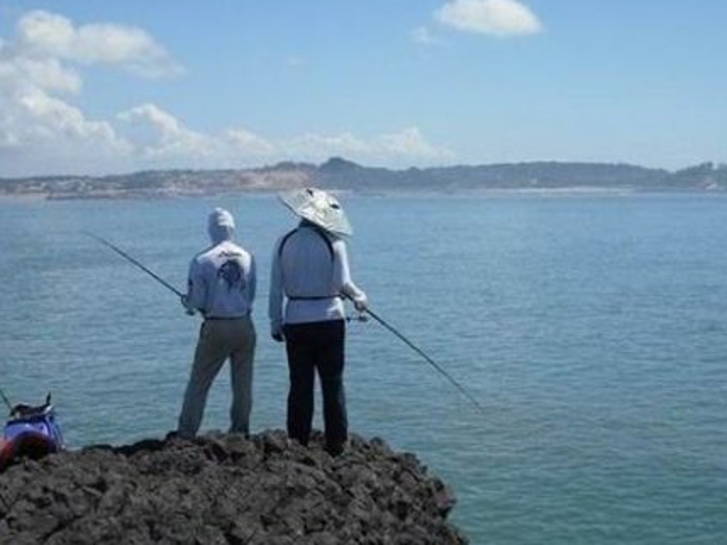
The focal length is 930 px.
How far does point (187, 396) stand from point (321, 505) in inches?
94.1

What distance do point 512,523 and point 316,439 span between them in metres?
6.95

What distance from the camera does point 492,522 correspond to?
15173mm

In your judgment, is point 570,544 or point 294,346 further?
point 570,544

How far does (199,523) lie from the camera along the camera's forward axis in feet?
21.7

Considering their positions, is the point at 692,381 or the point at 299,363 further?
the point at 692,381

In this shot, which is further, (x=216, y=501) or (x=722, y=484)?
(x=722, y=484)

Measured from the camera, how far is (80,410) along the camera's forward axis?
2239 cm

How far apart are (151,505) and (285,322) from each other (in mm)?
2474

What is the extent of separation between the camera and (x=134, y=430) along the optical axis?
20.3 meters

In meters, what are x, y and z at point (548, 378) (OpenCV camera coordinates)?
(5.33, 3.07, 26.81)

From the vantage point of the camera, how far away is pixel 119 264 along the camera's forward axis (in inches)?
2572

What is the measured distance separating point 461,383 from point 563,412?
4.06m

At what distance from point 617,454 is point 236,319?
12080 millimetres

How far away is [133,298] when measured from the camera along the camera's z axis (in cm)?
4593

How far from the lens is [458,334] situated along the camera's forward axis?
35.0 m

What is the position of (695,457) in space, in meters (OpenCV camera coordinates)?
(6.67, 3.73, 18.66)

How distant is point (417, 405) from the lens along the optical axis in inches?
899

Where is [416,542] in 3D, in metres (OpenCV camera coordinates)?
(0.45, 2.33, 7.95)

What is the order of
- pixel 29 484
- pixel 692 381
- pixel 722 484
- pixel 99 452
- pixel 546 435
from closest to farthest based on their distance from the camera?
pixel 29 484 → pixel 99 452 → pixel 722 484 → pixel 546 435 → pixel 692 381

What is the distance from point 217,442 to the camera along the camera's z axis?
8.34m

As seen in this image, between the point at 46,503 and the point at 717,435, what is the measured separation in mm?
17027

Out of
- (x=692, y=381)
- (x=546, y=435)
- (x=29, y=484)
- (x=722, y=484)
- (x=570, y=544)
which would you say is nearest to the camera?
(x=29, y=484)
